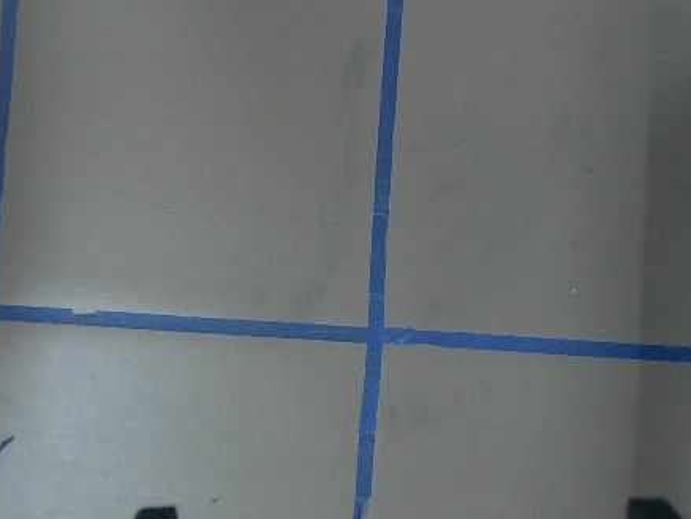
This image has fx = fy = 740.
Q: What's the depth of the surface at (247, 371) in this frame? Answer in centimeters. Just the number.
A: 46.6
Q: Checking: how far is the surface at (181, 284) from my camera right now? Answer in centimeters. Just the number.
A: 46.5
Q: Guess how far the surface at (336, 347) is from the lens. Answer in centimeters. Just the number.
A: 46.7
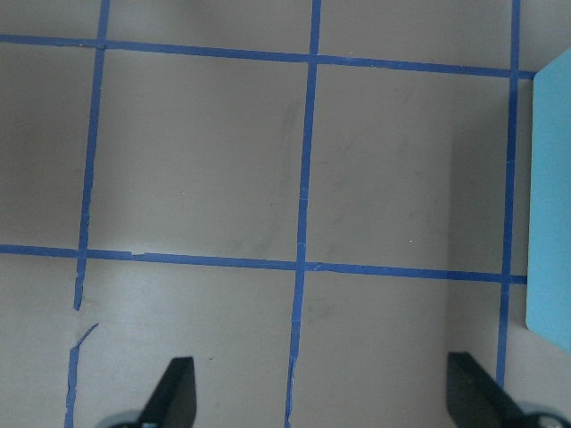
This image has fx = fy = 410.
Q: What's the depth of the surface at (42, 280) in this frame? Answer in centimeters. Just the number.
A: 46.5
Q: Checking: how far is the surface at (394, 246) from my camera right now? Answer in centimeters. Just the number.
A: 47.6
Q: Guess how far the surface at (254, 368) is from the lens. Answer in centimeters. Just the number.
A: 46.9
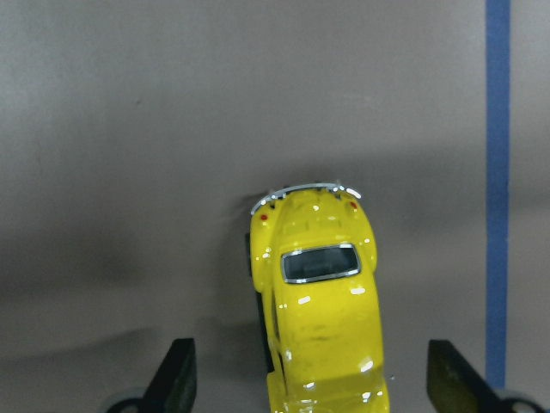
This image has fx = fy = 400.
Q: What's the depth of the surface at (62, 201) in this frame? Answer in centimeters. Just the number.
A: 15.1
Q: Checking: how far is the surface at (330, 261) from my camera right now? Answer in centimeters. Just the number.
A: 13.2
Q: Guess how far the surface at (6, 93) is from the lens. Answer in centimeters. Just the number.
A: 14.2
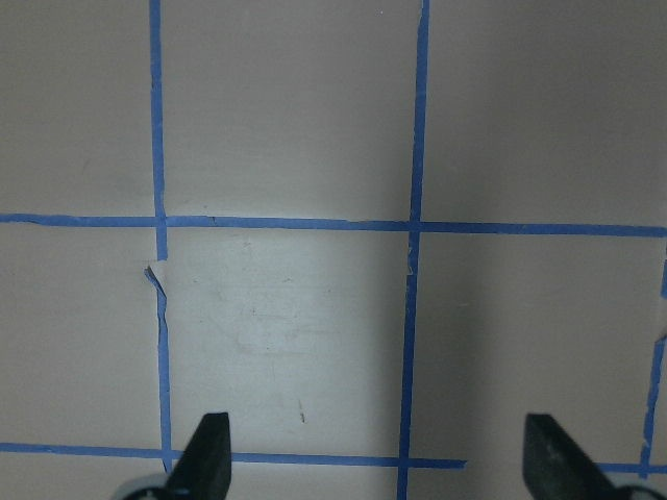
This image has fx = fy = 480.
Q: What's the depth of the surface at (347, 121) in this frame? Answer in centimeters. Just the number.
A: 44.4
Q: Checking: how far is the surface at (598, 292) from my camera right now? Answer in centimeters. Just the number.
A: 46.1
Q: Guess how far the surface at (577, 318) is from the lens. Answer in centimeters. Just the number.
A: 46.5
